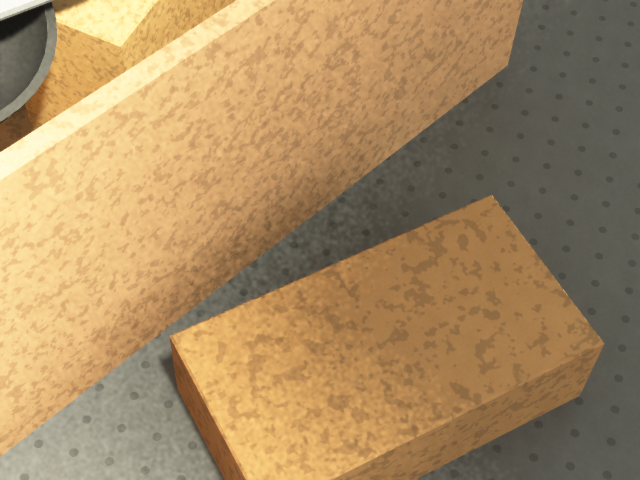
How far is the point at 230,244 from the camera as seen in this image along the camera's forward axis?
1.295 feet

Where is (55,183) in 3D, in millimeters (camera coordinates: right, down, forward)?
(-68, -14, 301)

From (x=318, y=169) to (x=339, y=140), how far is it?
12mm

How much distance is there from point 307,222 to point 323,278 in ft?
0.20

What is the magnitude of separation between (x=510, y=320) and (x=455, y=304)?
17 millimetres

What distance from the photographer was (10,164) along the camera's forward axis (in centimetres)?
28.7

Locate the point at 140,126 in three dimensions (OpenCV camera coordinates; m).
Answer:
(-0.048, -0.030, 0.313)

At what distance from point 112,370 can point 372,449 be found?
10.0cm

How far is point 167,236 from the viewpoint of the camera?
0.36m

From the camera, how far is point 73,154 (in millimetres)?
299

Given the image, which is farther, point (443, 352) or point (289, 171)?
point (289, 171)

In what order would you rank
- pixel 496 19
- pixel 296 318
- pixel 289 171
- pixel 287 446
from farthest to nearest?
pixel 496 19 → pixel 289 171 → pixel 296 318 → pixel 287 446

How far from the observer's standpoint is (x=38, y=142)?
0.29 meters

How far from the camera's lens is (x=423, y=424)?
343mm

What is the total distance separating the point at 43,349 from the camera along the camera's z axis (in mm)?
350

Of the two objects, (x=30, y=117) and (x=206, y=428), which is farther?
(x=30, y=117)

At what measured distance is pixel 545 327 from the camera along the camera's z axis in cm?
36.2
